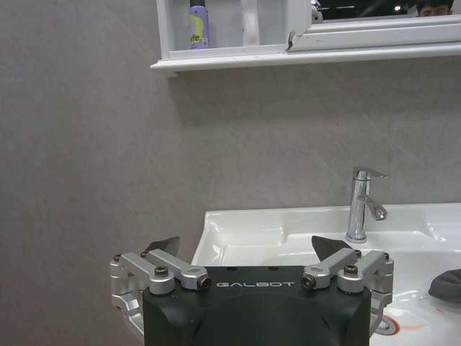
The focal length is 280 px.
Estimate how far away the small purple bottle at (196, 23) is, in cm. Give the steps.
Physical size ≈ 4.0 cm
Endpoints: (190, 24), (208, 23)
Size in the image = √((208 - 190)² + (24 - 23)²) = 18 px
Distance = focal length × physical size / size in the image = 280 × 4.0 / 18 = 62.2 cm
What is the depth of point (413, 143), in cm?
72.4
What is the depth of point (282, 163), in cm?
75.0
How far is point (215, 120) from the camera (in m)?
0.73
